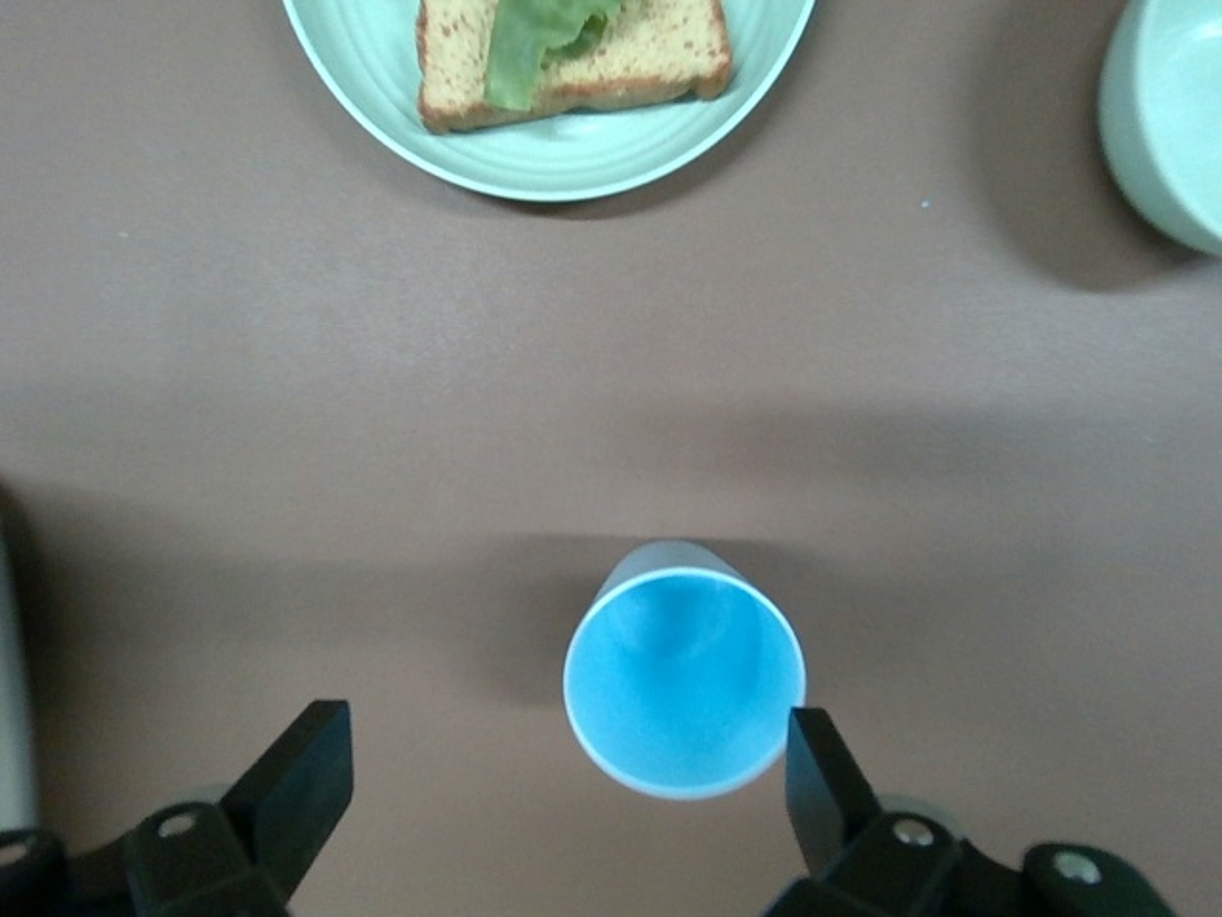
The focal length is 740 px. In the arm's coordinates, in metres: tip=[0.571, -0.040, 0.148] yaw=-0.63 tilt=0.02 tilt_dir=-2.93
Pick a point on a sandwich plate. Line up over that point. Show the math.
Sandwich plate: at (579, 153)
Spot straight below the gripper: (597, 576)
Offset right in the picture ≈ -0.002 m
Offset up in the picture ≈ 0.171 m
Picture right, in the arm's axes = (cos(yaw), sin(yaw)) = (cos(-0.63), sin(-0.63)) = (0.808, -0.589)
Picture up, in the arm's axes = (-sin(yaw), cos(yaw)) = (0.589, 0.808)
Move = offset right × picture right + offset up × picture up = -0.002 × (0.808, -0.589) + 0.171 × (0.589, 0.808) = (0.099, 0.139) m
New position = tip + move = (0.571, -0.040) + (0.099, 0.139) = (0.670, 0.099) m
Distance to move = √(0.099² + 0.139²) = 0.171 m
Lined up to begin with (within 0.02 m)? 0.171 ≥ 0.02, so no
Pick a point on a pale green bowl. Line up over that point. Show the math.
Pale green bowl: at (1173, 186)
Spot straight below the gripper: (597, 576)
Offset right in the picture ≈ 0.192 m
Offset up in the picture ≈ 0.140 m
Picture right, in the arm's axes = (cos(yaw), sin(yaw)) = (cos(-0.63), sin(-0.63)) = (0.808, -0.589)
Picture up, in the arm's axes = (-sin(yaw), cos(yaw)) = (0.589, 0.808)
Move = offset right × picture right + offset up × picture up = 0.192 × (0.808, -0.589) + 0.140 × (0.589, 0.808) = (0.238, 0.000) m
New position = tip + move = (0.571, -0.040) + (0.238, 0.000) = (0.809, -0.040) m
Distance to move = √(0.238² + 0.000²) = 0.238 m
Lined up to begin with (within 0.02 m)? 0.238 ≥ 0.02, so no
